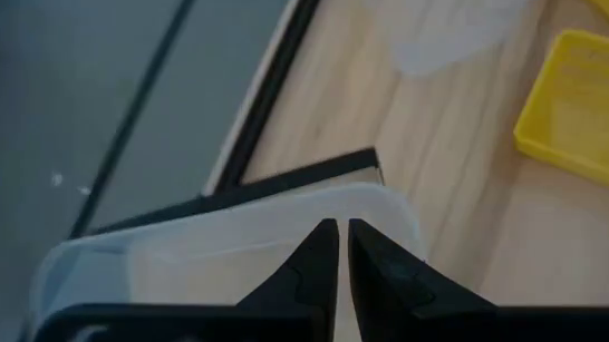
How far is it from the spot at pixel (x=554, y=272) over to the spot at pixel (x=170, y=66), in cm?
163cm
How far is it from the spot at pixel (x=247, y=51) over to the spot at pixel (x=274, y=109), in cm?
118cm
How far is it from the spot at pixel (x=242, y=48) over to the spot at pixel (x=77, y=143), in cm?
87cm
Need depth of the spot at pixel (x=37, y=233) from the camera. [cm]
161cm
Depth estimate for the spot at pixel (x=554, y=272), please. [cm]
32cm
